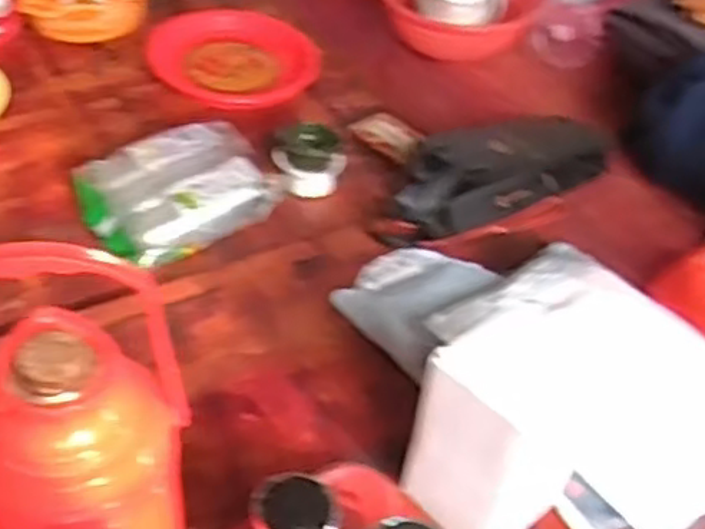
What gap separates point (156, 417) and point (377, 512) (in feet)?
0.928

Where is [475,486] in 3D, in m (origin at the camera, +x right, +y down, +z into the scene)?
(0.101, 0.184, 0.724)

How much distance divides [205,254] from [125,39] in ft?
1.821

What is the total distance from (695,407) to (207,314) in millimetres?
521

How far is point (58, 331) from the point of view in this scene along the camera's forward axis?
497mm

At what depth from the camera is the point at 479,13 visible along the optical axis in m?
1.463

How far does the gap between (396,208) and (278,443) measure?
0.427 metres

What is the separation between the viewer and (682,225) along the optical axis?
1.162 meters

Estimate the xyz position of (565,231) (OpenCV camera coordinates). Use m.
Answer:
(0.281, -0.043, 1.189)

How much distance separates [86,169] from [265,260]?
0.287 m

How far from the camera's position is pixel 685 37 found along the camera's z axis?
4.431ft

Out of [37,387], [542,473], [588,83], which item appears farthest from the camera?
[588,83]

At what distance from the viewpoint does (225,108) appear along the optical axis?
52.30 inches

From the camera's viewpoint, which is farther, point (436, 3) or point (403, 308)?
point (436, 3)

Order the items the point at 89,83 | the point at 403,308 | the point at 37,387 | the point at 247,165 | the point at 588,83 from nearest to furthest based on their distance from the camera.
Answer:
1. the point at 37,387
2. the point at 403,308
3. the point at 247,165
4. the point at 89,83
5. the point at 588,83

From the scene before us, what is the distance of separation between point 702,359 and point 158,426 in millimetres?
608

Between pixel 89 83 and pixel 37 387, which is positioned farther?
pixel 89 83

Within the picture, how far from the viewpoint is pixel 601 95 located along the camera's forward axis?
150.6 cm

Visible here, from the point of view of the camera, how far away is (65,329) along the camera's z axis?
50.0 centimetres

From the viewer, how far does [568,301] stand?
0.970 m

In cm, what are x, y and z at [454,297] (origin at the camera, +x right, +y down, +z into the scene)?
(11.6, 3.8, 101.2)

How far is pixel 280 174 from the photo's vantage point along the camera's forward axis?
1.175 metres

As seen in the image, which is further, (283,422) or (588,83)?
(588,83)
